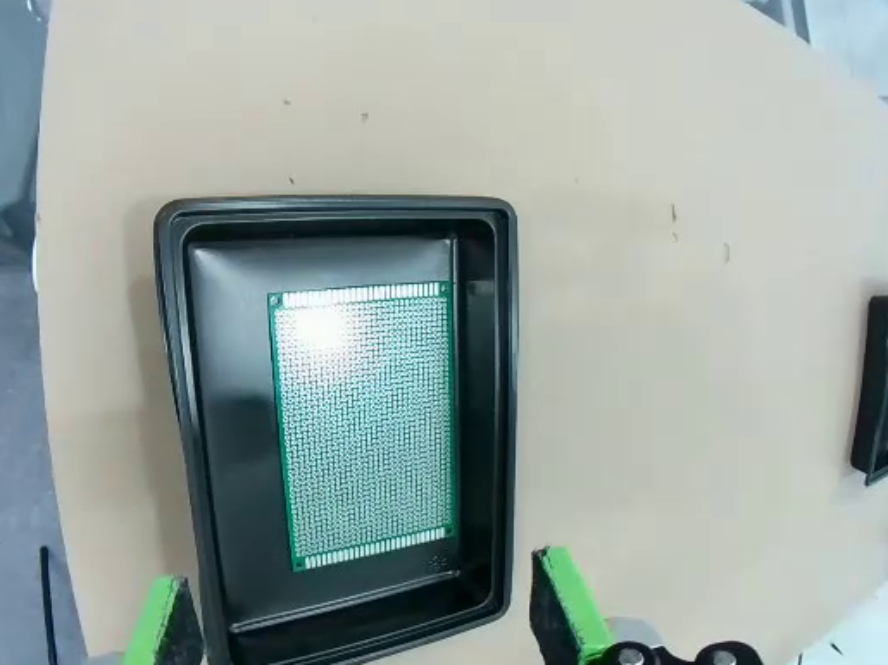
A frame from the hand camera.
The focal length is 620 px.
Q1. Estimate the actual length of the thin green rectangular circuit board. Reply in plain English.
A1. At full length, the thin green rectangular circuit board measures close to 12cm.

